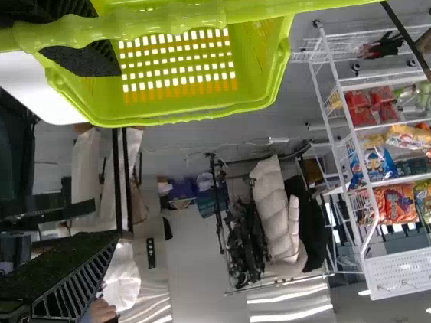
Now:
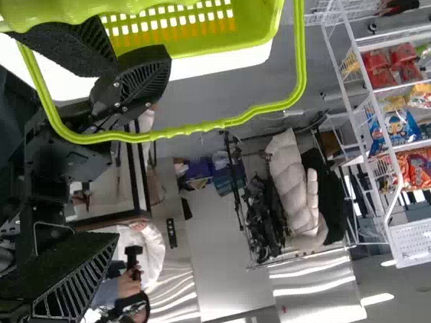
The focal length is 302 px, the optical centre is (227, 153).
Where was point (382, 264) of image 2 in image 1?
[359, 293]
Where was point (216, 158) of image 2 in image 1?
[200, 179]
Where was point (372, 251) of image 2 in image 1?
[350, 279]
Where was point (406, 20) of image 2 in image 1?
[387, 63]
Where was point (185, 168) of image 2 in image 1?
[169, 188]
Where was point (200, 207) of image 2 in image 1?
[181, 227]
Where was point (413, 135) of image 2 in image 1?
[390, 172]
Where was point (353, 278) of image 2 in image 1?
[330, 306]
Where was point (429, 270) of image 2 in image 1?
[405, 301]
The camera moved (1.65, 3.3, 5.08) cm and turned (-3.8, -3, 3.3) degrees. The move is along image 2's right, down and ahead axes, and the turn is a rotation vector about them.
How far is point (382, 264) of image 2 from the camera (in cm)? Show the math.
Match in image 1: (359, 293)
Lens distortion: small
Without the rotation = (359, 293) rotated by (3.8, 3, -3.3) degrees = (382, 264)
Parallax in x = 382 - 382 = 0 px, too small to triangulate
Depth: about 710.5 cm
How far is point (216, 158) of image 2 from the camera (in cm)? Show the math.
Match in image 1: (200, 179)
Lens distortion: small
Without the rotation = (200, 179) rotated by (3.8, 3, -3.3) degrees = (217, 160)
Parallax in y = 160 - 158 = 2 px, too small to triangulate
Depth: about 422.3 cm
